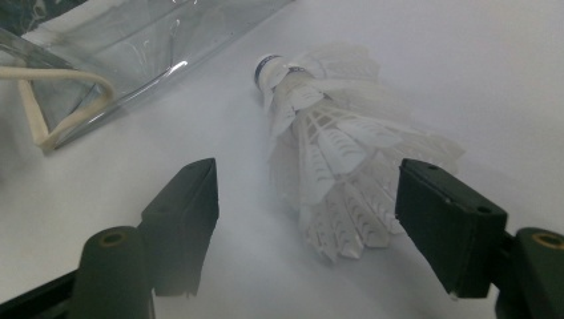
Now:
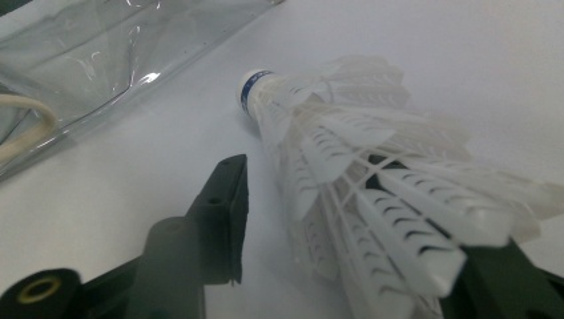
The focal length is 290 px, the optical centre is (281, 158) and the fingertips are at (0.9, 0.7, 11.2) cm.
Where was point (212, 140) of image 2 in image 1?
[231, 111]
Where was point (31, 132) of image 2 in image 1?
[95, 102]
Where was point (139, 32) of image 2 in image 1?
[178, 24]
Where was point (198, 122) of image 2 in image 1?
[223, 98]
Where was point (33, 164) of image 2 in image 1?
[97, 127]
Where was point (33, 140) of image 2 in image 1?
[97, 109]
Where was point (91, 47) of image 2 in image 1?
[142, 35]
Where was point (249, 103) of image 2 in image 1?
[260, 82]
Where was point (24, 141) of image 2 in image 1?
[90, 109]
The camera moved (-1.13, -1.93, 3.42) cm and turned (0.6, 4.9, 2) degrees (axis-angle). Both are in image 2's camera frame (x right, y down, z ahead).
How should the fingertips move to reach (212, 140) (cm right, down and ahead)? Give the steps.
Same point in image 1: (231, 111)
Lens distortion: small
Without the rotation = (231, 111) rotated by (-0.6, -4.9, -2) degrees = (204, 115)
Disparity in y = 115 - 140 = -25 px
Pixels from centre = 115 - 158 = -43 px
Depth = (focal length * move down - pixels from centre * move ahead) / disparity = (290 * (-1.93) - (-43) * 3.42) / (-25) = (-559.7 - (-147.06)) / (-25) = -412.64 / (-25) = 16.5 cm
Right of the camera = (x - centre x) * depth / focal length = (212 - 281) * 16.5 / 290 = -3.9 cm
Down from the camera = (y - centre y) * depth / focal length = (140 - 158) * 16.5 / 290 = -1.0 cm
From the fingertips = (right, down, depth) - fingertips = (-3.9, -1.0, 16.5) - (0.9, 0.7, 11.2) = (-4.8, -1.7, 5.3) cm
Between the fingers? no
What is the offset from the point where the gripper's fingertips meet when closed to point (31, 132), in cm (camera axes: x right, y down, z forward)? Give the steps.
Same point in image 1: (95, 102)
Lens distortion: small
Without the rotation = (95, 102) rotated by (-0.6, -4.9, -2) degrees = (56, 109)
Disparity in x = 56 - 31 = 25 px
Pixels from centre = 56 - 281 = -225 px
Depth = (focal length * move right - pixels from centre * move ahead) / disparity = (290 * (-1.13) - (-225) * 3.42) / 25 = (-327.7 - (-769.5)) / 25 = 441.8 / 25 = 17.7 cm
Right of the camera ~ -15.4 cm
Down from the camera ~ -1.7 cm
From the fingertips = (right, down, depth) - fingertips = (-15.4, -1.7, 17.7) - (0.9, 0.7, 11.2) = (-16.3, -2.4, 6.5) cm
Between the fingers? no
